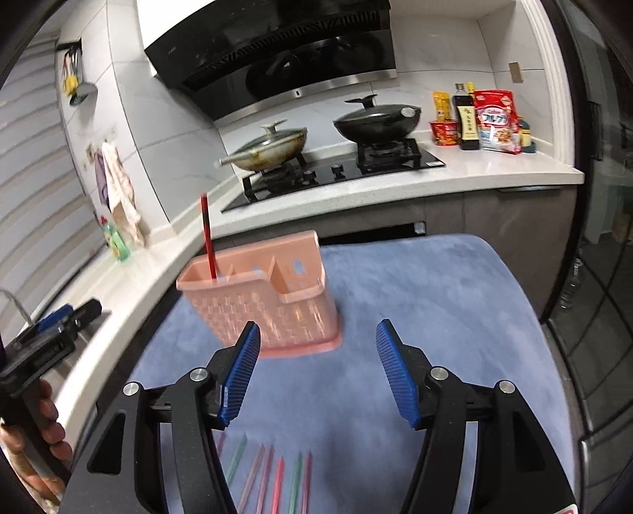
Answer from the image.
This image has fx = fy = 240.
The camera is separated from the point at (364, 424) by 22.2 cm.
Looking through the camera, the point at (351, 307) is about 37.2 cm away.
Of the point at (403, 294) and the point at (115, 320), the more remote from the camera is the point at (115, 320).
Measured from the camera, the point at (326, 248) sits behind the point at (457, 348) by 27.3 cm.
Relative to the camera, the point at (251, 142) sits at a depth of 83.4 cm.
